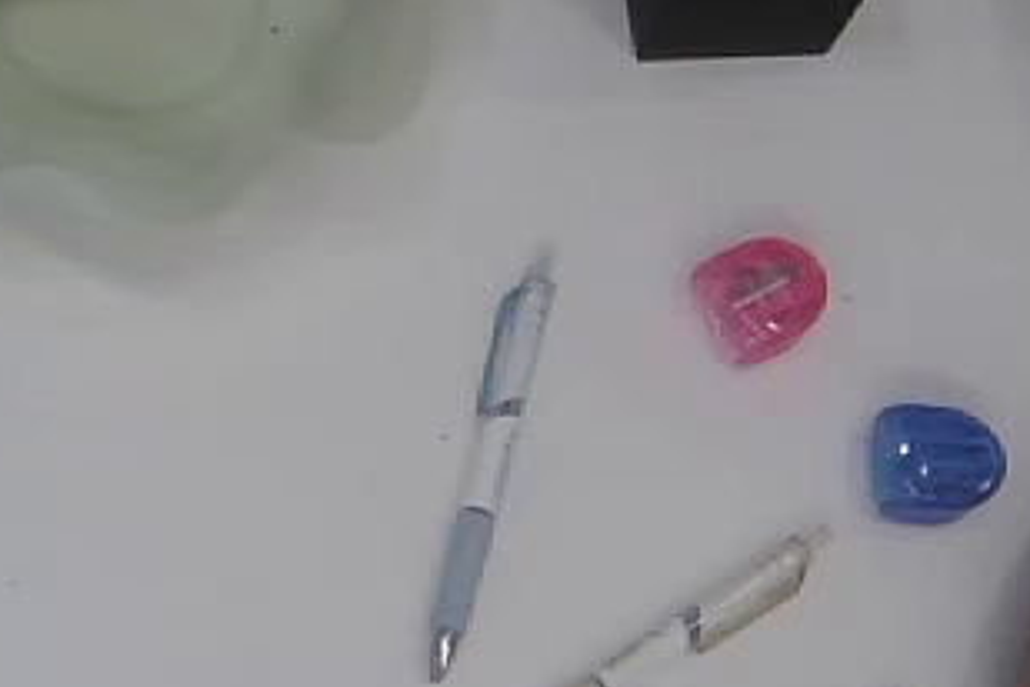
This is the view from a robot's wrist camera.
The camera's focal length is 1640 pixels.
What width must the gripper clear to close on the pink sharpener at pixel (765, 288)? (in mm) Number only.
40
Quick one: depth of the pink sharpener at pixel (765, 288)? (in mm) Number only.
531
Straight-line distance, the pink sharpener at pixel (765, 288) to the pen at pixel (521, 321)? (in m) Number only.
0.080
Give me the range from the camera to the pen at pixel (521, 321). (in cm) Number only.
52.4
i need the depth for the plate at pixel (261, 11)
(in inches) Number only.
21.6
